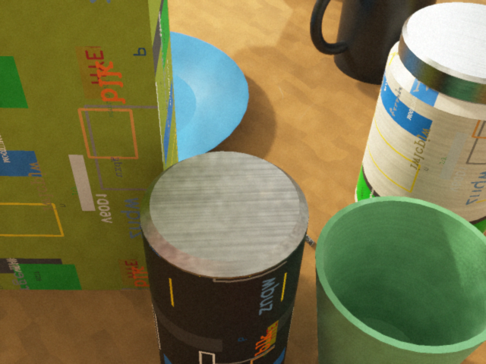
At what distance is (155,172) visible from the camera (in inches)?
10.37

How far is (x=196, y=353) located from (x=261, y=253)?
0.067 m

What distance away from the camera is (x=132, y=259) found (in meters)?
0.310

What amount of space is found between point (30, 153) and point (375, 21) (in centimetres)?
30.5

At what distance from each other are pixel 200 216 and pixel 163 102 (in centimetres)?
7.1

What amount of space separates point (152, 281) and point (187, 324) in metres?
0.022

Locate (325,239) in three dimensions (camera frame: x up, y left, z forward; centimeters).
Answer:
(-2.6, -3.7, 25.1)

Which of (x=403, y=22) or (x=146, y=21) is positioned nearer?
(x=146, y=21)

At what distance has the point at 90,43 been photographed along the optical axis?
215 millimetres

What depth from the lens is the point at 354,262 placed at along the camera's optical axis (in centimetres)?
28.9

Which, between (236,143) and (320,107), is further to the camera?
(320,107)

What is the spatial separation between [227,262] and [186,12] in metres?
0.426

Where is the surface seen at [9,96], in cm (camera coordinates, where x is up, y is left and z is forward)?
(3.5, 9.6, 23.2)

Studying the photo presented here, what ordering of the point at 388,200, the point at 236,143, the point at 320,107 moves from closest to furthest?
1. the point at 388,200
2. the point at 236,143
3. the point at 320,107

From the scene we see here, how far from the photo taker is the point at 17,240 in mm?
297

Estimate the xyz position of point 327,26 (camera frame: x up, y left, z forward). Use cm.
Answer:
(15.5, -8.4, 56.0)

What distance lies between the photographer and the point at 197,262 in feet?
0.650

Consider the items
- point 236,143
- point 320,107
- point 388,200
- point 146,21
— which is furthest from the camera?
point 320,107

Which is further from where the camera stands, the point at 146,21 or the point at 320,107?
the point at 320,107

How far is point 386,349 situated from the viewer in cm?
21.9

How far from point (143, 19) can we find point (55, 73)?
44mm

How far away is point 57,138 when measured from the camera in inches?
9.76

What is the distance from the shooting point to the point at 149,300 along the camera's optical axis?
0.327m
